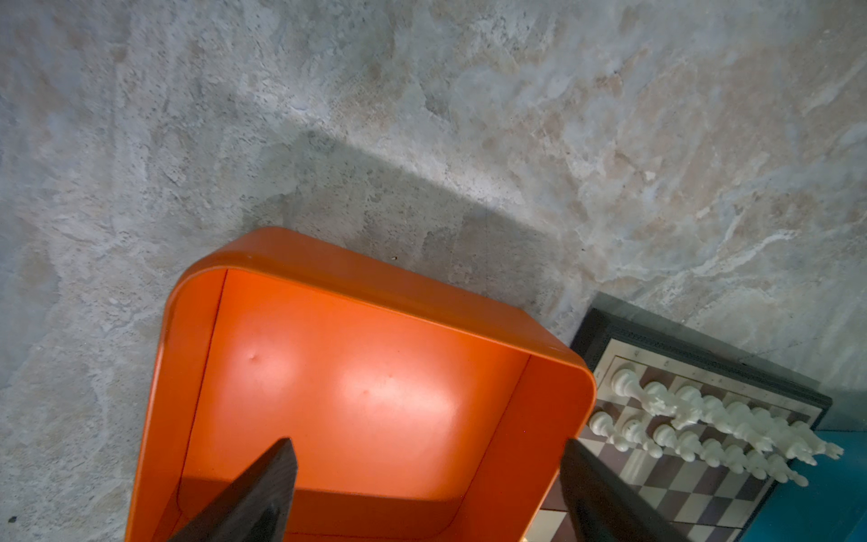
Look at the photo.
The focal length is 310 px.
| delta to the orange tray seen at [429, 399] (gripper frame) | right 0.3 centimeters; down 6.5 centimeters; forward 8.1 centimeters |
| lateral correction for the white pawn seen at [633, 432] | right |
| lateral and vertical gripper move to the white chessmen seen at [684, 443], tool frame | right 20.1 centimeters; down 12.4 centimeters |
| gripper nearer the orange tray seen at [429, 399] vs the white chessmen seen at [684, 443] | the orange tray |
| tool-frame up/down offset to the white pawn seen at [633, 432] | down 10.3 centimeters |
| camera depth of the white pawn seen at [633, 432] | 22.0 centimeters |
